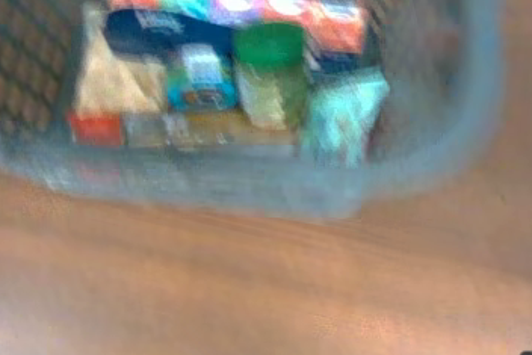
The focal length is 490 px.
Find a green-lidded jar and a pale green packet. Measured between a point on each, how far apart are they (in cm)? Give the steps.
Green-lidded jar: at (269, 43), depth ≈ 44.1 cm
Pale green packet: at (346, 100), depth ≈ 47.3 cm
Difference across the image ≈ 8.8 cm
Depth difference = 47.3 - 44.1 = 3.2 cm
Distance = √(difference across the image² + depth difference²) = √(8.8² + 3.2²) = 9.4 cm
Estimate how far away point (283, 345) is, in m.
0.497
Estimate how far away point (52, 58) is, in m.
0.545
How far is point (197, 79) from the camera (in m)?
0.496
